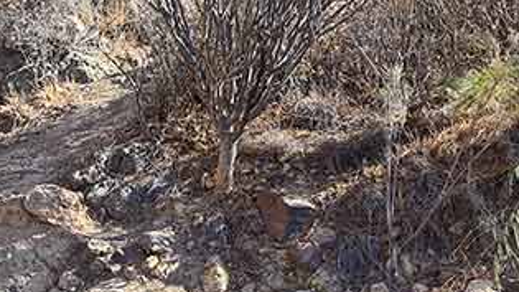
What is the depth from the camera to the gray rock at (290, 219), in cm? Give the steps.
Edge pixels: (256, 206), (317, 206)
Physical size parallel to the image plane: about 28.4 cm
Size in pixels = 317 - 256 = 61 px
Focal length: about 740 px
Depth = focal length * physical size / size in pixels = 740 * 28.4 / 61 = 344.5 cm
